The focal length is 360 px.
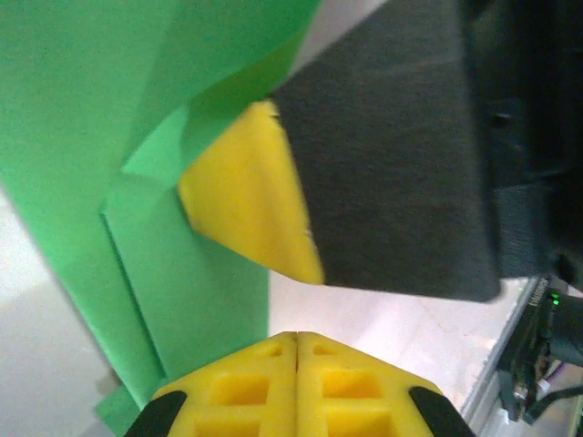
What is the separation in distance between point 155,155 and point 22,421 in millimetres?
61

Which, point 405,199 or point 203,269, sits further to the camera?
point 203,269

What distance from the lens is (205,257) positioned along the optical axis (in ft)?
0.314

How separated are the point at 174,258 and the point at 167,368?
28 mm

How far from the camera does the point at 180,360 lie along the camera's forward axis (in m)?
0.093

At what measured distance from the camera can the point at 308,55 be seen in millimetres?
115

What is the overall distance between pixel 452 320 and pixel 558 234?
0.161 metres

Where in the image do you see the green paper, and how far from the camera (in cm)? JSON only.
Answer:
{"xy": [73, 183], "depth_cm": 7.4}

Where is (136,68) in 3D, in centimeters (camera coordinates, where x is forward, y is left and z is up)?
(8.0, 3.5, 3.4)

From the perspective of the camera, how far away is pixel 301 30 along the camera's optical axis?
112 mm

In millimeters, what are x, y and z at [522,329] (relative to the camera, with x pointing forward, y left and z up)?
(308, -200, -97)

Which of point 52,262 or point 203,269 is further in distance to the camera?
point 203,269

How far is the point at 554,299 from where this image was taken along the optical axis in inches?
13.30

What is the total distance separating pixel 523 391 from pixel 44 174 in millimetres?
368

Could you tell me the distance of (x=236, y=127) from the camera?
0.216 feet

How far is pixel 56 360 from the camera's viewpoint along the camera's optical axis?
0.074m

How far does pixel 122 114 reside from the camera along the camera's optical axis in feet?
0.259
